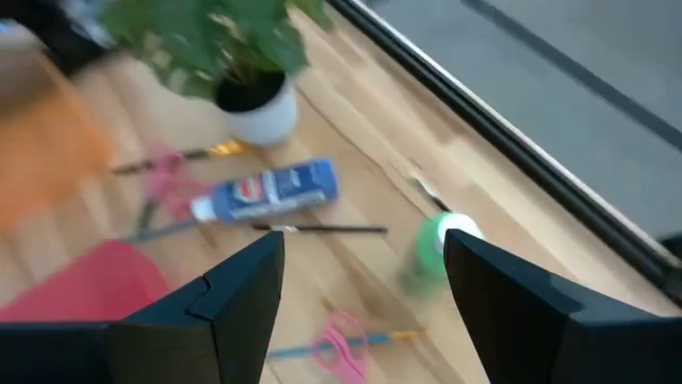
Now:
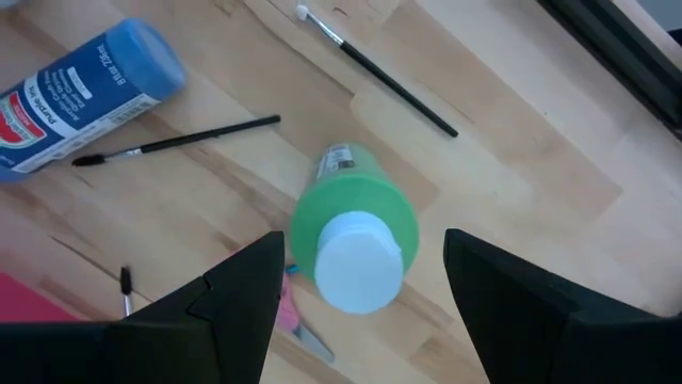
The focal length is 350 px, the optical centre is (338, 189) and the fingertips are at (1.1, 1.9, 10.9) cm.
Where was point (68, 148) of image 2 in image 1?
[265, 211]
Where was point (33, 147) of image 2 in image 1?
[252, 203]
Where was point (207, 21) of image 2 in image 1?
[358, 172]
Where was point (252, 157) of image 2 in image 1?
[364, 252]
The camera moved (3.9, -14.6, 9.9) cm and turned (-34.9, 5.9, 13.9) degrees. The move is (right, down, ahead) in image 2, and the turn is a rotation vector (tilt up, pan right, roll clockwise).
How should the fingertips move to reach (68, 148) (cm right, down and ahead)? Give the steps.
Same point in image 1: (265, 211)
Lens distortion: small
With the camera's turn undone = (265, 211) rotated by (34.9, -5.9, -13.9) degrees = (191, 3)
Parallax in y = 3 - 148 = -145 px
Pixels from centre = 3 - 189 = -186 px
Depth = (focal length * move down - pixels from centre * move ahead) / parallax = (350 * (-14.6) - (-186) * 9.9) / (-145) = (-5110 - (-1841.4)) / (-145) = -3268.6 / (-145) = 22.5 cm
Right of the camera: about -17.6 cm
Down from the camera: about -2.7 cm
Offset = (right, down, depth) - fingertips = (-17.6, -2.7, 22.5) - (1.1, 1.9, 10.9) = (-18.7, -4.6, 11.6) cm
Between the fingers? no
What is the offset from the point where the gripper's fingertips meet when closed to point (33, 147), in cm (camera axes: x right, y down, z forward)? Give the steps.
Same point in image 1: (252, 203)
Lens distortion: small
With the camera's turn undone = (252, 203) rotated by (34.9, -5.9, -13.9) degrees = (171, -4)
Parallax in y = -4 - 147 = -151 px
Pixels from centre = -4 - 189 = -193 px
Depth = (focal length * move down - pixels from centre * move ahead) / parallax = (350 * (-14.6) - (-193) * 9.9) / (-151) = (-5110 - (-1910.7)) / (-151) = -3199.3 / (-151) = 21.2 cm
Right of the camera: about -18.8 cm
Down from the camera: about -2.6 cm
Offset = (right, down, depth) - fingertips = (-18.8, -2.6, 21.2) - (1.1, 1.9, 10.9) = (-19.9, -4.5, 10.3) cm
Between the fingers? no
